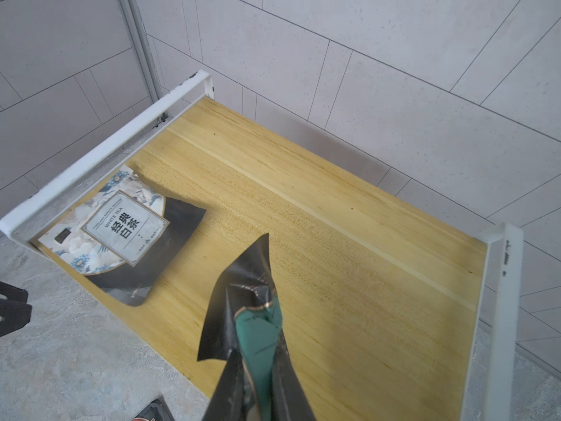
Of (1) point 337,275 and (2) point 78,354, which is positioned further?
(2) point 78,354

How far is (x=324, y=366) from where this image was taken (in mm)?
142

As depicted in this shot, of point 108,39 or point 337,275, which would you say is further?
point 108,39

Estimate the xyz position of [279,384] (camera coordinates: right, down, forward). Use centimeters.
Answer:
(-0.1, 4.9, 6.9)

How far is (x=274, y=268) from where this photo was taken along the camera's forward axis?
168 mm

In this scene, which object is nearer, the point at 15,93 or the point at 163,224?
the point at 163,224

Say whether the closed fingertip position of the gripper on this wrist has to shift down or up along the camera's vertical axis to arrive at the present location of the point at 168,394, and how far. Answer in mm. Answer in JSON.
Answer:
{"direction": "down", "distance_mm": 243}

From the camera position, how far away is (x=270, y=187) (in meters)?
0.20

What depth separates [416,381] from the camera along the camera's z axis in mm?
146

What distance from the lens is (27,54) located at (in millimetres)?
421

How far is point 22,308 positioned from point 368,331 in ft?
0.88

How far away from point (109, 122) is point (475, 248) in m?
0.79

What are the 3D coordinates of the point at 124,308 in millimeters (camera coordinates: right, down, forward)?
(-100, 58, 139)

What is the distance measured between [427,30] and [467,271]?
0.868 ft

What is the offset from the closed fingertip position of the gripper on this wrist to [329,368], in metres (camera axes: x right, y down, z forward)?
(0.038, 0.033, 0.050)

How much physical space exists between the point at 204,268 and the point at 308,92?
0.37 meters

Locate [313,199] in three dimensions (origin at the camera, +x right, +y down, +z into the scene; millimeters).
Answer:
(26, -7, 202)

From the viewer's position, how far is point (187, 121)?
227 mm

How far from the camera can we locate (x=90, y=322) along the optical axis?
41.1cm

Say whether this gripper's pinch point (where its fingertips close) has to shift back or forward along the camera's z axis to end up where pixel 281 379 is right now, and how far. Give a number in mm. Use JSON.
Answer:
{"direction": "back", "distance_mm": 21}

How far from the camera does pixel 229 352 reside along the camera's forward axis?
0.09m

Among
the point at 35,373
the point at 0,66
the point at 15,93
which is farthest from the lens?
the point at 15,93

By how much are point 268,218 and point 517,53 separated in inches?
12.29

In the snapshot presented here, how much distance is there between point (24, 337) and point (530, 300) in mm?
918

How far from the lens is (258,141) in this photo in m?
0.23

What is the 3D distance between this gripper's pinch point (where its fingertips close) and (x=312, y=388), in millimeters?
66

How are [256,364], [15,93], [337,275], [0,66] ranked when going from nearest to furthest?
1. [256,364]
2. [337,275]
3. [0,66]
4. [15,93]
